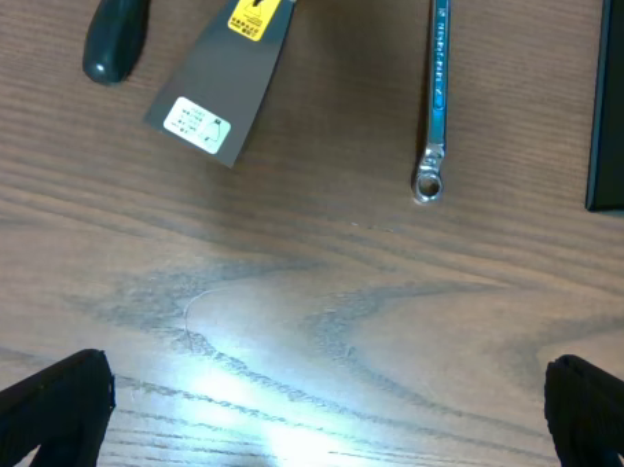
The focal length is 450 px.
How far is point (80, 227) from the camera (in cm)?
22.5
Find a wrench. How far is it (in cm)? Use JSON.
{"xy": [429, 183], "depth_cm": 24.2}
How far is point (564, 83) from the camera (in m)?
0.255
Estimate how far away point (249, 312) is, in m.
0.233
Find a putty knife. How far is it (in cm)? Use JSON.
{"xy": [206, 105], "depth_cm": 22.6}
